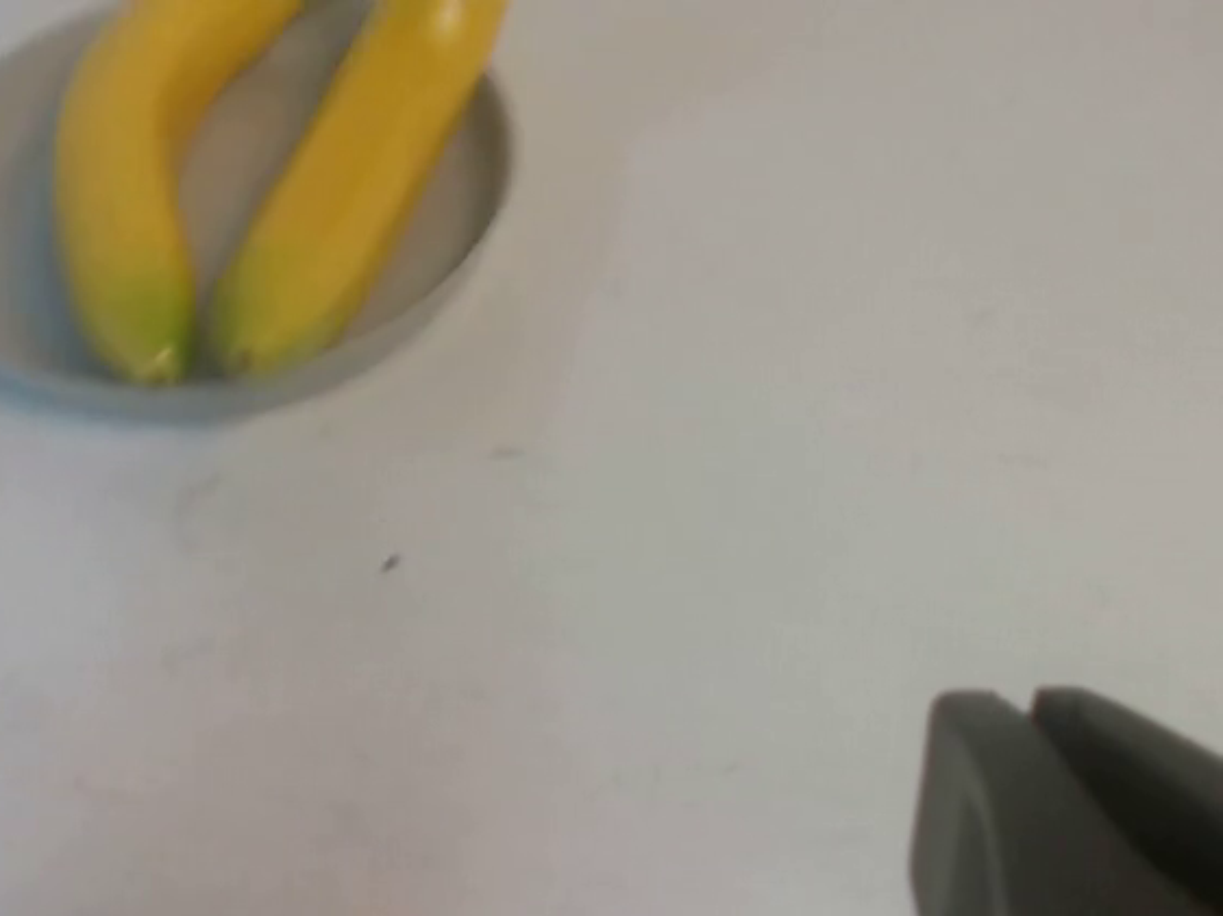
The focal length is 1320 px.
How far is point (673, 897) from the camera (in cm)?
28.4
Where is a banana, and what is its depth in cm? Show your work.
Pixel: (320, 238)
Endpoints: (299, 148), (409, 210)
Size in pixels = √((409 − 299)² + (210 − 148)²) = 126 px
Actual size ≈ 3.6 cm
Depth = focal length × actual size ÷ size in pixels = 1320 × 3.6 ÷ 126 = 37.7 cm
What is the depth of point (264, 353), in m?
0.357
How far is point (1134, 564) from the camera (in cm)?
33.7
